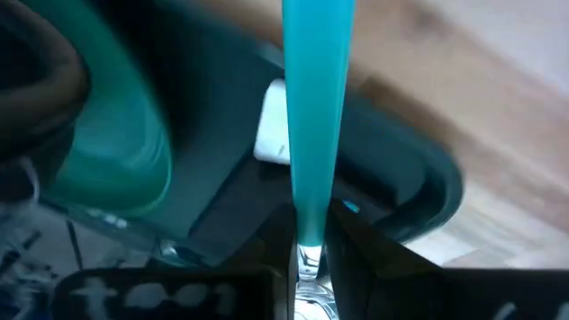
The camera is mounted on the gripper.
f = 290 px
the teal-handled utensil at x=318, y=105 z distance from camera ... 66 millimeters
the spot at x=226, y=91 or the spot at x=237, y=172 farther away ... The spot at x=237, y=172
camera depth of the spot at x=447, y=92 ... 175 millimeters
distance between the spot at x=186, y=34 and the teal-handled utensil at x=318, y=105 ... 143 millimeters
